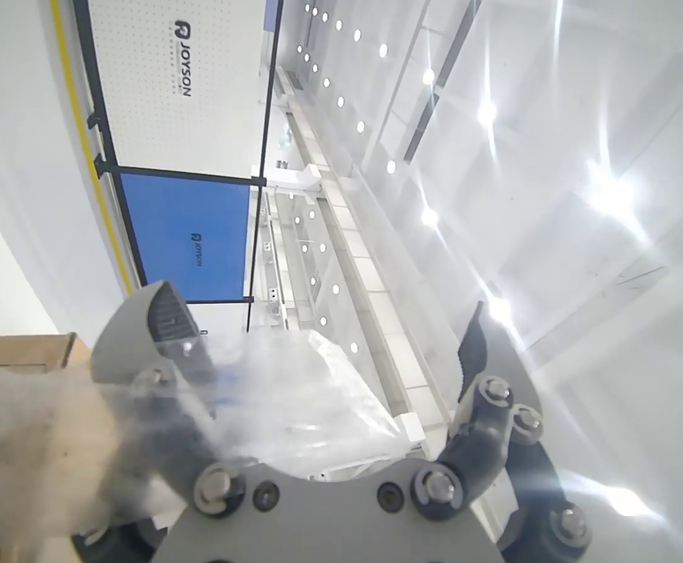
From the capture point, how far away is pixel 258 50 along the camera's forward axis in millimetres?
1789

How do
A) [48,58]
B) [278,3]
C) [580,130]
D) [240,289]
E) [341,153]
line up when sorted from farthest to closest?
1. [341,153]
2. [580,130]
3. [240,289]
4. [278,3]
5. [48,58]

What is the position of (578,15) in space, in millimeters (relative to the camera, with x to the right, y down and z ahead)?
(4388, -4936, 5072)

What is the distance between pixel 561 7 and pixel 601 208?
399.5 cm

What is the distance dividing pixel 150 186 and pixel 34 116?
0.928 meters

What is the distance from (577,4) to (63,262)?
8577 mm

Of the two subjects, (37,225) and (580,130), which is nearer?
(37,225)

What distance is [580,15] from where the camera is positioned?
5.059m

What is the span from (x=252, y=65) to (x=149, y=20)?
1.989ft

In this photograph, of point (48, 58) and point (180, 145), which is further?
point (180, 145)

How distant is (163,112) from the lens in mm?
1885

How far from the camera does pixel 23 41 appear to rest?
112.4 cm

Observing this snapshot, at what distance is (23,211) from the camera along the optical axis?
4.069ft

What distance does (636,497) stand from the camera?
4.308 meters

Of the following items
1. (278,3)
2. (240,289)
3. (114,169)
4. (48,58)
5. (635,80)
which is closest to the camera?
(48,58)

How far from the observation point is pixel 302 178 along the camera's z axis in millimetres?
11393

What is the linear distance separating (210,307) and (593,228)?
650.3 centimetres

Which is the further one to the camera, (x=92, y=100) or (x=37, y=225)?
(x=92, y=100)

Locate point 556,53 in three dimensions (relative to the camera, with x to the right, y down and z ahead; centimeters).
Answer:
(417.7, -444.6, 554.8)

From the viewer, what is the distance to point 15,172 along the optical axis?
1173 millimetres

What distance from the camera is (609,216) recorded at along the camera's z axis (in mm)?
5095

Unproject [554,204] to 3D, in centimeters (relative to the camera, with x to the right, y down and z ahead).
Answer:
(422.4, -152.8, 590.3)

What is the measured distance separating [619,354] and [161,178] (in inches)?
265.39
